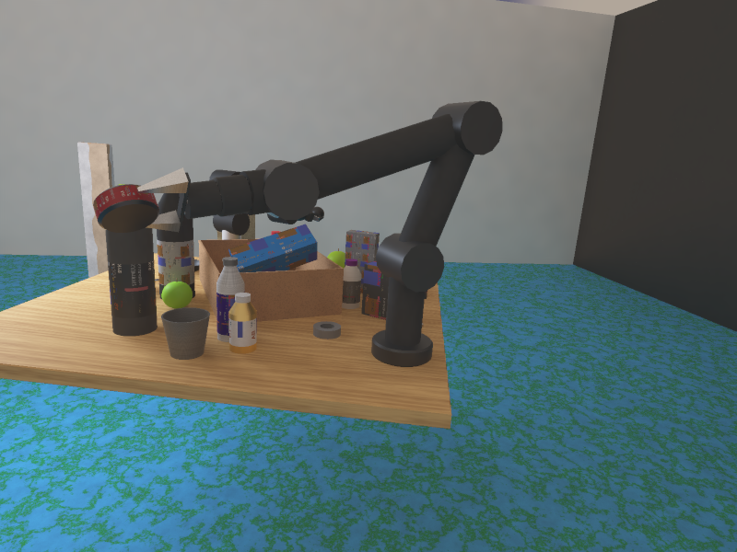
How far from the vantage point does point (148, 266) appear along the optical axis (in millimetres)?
1025

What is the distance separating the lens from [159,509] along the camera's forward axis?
59.49 inches

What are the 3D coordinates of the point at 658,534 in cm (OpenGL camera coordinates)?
(90.5, -80.7, -153.9)

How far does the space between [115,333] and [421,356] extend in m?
0.642

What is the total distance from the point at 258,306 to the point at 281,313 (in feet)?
0.193

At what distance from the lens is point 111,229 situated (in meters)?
0.733

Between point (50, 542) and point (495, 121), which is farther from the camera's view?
point (50, 542)

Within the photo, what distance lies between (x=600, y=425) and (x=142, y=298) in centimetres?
195.8

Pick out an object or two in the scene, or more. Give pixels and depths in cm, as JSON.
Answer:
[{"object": "bottle", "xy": [132, 281], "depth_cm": 100.6}, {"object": "box", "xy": [276, 251], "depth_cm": 121.1}, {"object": "can", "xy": [125, 209], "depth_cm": 70.4}]

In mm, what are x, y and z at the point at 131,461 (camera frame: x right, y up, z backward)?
(-830, -649, -1722)

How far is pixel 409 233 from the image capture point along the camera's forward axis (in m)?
0.943

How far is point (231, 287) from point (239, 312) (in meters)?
0.068

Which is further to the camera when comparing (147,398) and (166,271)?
(147,398)

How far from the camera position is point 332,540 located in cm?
143.3

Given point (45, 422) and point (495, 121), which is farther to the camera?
point (45, 422)

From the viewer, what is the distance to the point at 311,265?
56.47 inches

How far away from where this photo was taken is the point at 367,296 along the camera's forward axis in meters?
1.241

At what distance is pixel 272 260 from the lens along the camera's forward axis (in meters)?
1.206
